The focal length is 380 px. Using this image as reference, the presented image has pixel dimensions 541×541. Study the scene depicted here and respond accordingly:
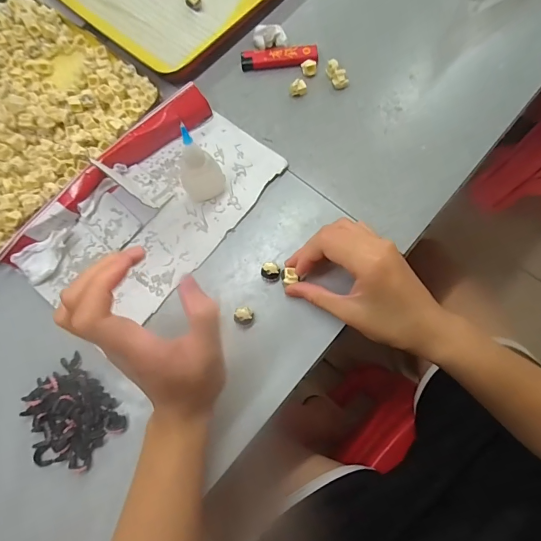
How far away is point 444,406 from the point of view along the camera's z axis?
462 mm

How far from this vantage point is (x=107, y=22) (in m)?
0.41

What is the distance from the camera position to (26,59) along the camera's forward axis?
0.40 meters

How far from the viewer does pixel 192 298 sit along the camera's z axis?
0.23 metres

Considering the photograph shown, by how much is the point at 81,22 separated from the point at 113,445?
0.43 m

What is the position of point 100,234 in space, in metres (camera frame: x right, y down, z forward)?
(-0.156, -0.033, 0.349)

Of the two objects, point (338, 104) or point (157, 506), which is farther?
point (338, 104)

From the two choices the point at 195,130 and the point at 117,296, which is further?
the point at 195,130

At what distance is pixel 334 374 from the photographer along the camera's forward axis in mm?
962

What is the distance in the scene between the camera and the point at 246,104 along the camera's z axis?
1.272ft

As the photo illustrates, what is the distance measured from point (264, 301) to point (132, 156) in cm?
18.6

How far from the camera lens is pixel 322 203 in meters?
0.35

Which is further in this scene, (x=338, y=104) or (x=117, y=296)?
(x=338, y=104)

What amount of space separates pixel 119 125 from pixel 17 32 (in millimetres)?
170

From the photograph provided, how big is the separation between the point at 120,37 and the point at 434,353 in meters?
0.43

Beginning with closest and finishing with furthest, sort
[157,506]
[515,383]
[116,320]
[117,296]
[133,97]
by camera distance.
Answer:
[116,320], [157,506], [515,383], [117,296], [133,97]

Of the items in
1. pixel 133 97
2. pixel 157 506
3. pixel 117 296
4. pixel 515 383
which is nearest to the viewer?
pixel 157 506

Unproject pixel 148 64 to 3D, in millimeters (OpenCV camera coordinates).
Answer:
(-123, -208, 383)

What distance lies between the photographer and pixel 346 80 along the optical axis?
1.249 feet

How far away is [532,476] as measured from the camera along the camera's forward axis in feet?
1.15

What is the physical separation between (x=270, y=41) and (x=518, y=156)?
88.4cm

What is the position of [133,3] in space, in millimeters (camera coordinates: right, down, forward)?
(-150, -292, 415)

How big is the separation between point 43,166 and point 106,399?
21.2 centimetres
